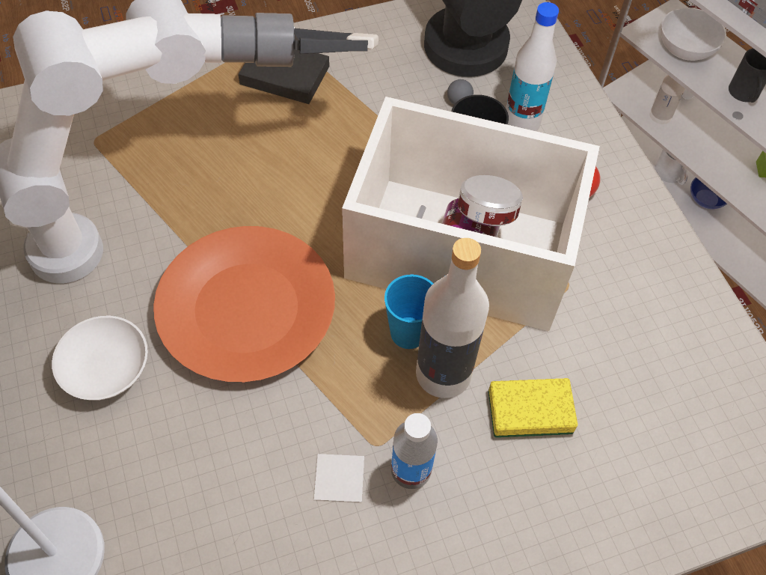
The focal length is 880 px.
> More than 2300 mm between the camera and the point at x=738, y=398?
no
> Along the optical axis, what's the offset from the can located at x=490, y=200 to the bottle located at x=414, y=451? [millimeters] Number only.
-156
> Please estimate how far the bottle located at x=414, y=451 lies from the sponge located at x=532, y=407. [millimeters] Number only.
204
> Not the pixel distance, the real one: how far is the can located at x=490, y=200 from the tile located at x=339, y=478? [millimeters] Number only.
412
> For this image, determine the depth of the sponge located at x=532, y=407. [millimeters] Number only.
1135
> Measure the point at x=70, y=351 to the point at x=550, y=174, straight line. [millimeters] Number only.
702
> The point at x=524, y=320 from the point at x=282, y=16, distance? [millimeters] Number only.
521
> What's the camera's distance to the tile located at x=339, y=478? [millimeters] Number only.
1108
